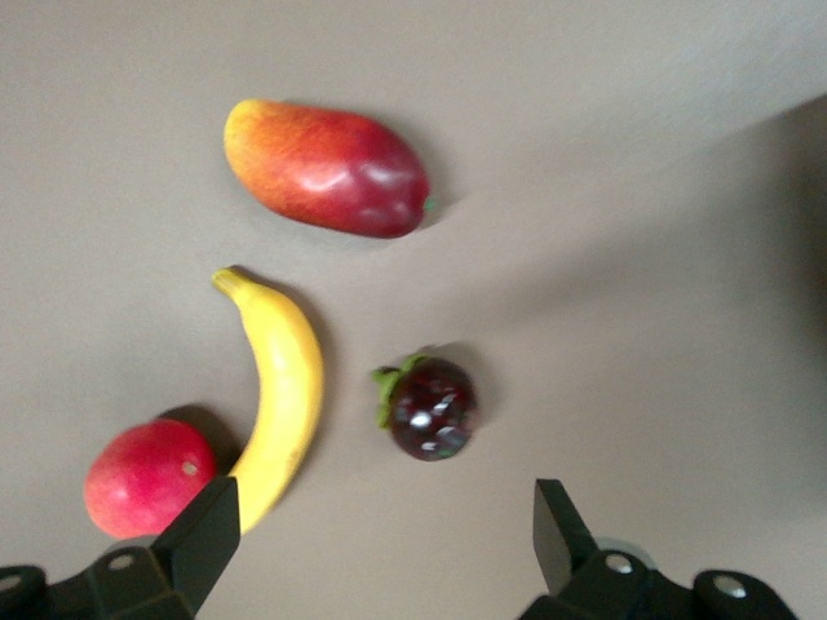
Measured horizontally, which side edge of the photo is a longer distance from the apple at pixel [157, 465]: left or right?
=> right
Splitting the image with a vertical line between the apple at pixel [157, 465] and the small dark fruit at pixel [427, 397], is the apple at pixel [157, 465] in the left or right part?
=> left
Would a person facing the camera see the banana at pixel [279, 332] to the left of the small dark fruit at pixel [427, 397]?
=> no
